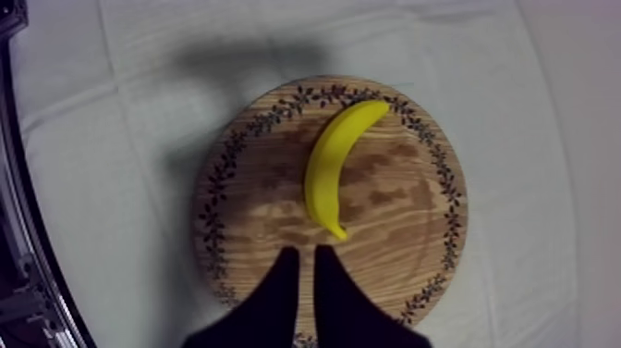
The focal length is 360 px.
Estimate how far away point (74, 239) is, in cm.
31.5
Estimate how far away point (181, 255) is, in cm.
34.3
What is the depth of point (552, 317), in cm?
46.4
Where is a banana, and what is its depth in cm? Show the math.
Position in the image: (360, 115)
Edge pixels: (319, 223), (359, 103)
Apparent span = sqrt((359 - 319)**2 + (223 - 103)**2) = 126 px
True span ~ 12.5 cm
Distance = focal length * true span / apparent span = 360 * 12.5 / 126 = 35.7 cm
